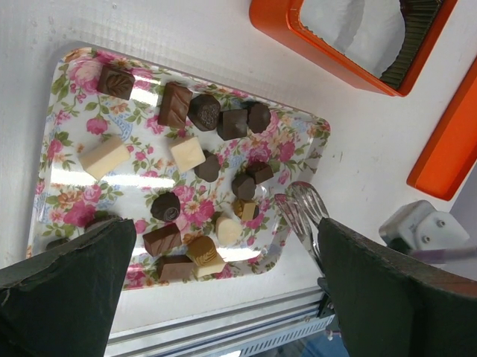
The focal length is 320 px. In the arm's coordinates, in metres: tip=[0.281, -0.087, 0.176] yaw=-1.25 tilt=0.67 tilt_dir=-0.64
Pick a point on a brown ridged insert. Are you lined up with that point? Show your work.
Brown ridged insert: pixel (418, 18)
Going straight down, the gripper lands at: (122, 125)
Offset right in the picture ≈ 0.332 m
Offset up in the picture ≈ 0.071 m
Picture right, in the arm's axes = (cos(yaw), sin(yaw)) = (cos(-1.25), sin(-1.25)) = (0.315, -0.949)
Picture up, in the arm's axes = (-sin(yaw), cos(yaw)) = (0.949, 0.315)
Move = offset right × picture right + offset up × picture up = 0.332 × (0.315, -0.949) + 0.071 × (0.949, 0.315) = (0.172, -0.293) m
New position = tip + move = (0.281, -0.087) + (0.172, -0.293) = (0.453, -0.380) m
Distance to move = √(0.172² + (-0.293)²) = 0.340 m
Lined up (within 0.02 m)? 0.340 ≥ 0.02, so no
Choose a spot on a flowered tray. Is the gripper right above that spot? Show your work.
Flowered tray: pixel (89, 117)
Going straight down, the gripper lands at: (122, 125)
Offset right in the picture ≈ -0.024 m
Offset up in the picture ≈ 0.011 m
Picture right, in the arm's axes = (cos(yaw), sin(yaw)) = (cos(-1.25), sin(-1.25)) = (0.315, -0.949)
Picture up, in the arm's axes = (-sin(yaw), cos(yaw)) = (0.949, 0.315)
Move = offset right × picture right + offset up × picture up = -0.024 × (0.315, -0.949) + 0.011 × (0.949, 0.315) = (0.003, 0.026) m
New position = tip + move = (0.281, -0.087) + (0.003, 0.026) = (0.284, -0.061) m
Distance to move = √(0.003² + 0.026²) = 0.026 m
Lined up (within 0.02 m)? 0.026 ≥ 0.02, so no
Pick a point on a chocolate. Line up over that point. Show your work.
Chocolate: pixel (177, 94)
Going straight down, the gripper lands at: (122, 125)
Offset right in the picture ≈ 0.045 m
Offset up in the picture ≈ 0.021 m
Picture right, in the arm's axes = (cos(yaw), sin(yaw)) = (cos(-1.25), sin(-1.25)) = (0.315, -0.949)
Picture up, in the arm's axes = (-sin(yaw), cos(yaw)) = (0.949, 0.315)
Move = offset right × picture right + offset up × picture up = 0.045 × (0.315, -0.949) + 0.021 × (0.949, 0.315) = (0.034, -0.036) m
New position = tip + move = (0.281, -0.087) + (0.034, -0.036) = (0.315, -0.123) m
Distance to move = √(0.034² + (-0.036)²) = 0.050 m
Already lined up (within 0.02 m)? 0.050 ≥ 0.02, so no
